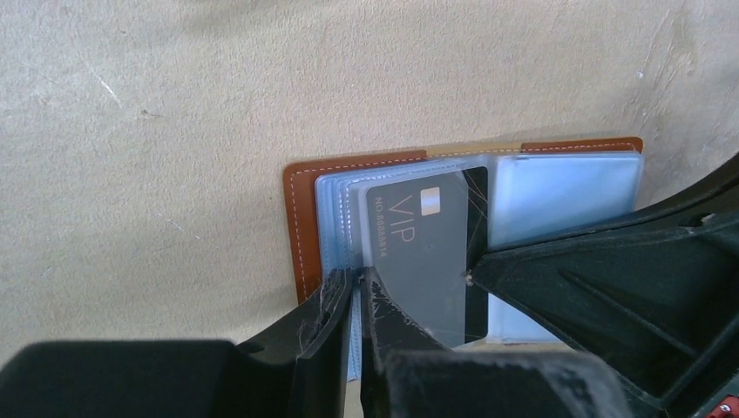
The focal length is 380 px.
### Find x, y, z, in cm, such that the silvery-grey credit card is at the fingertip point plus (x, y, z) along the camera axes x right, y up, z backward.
(2.9, 2.5, -0.8)

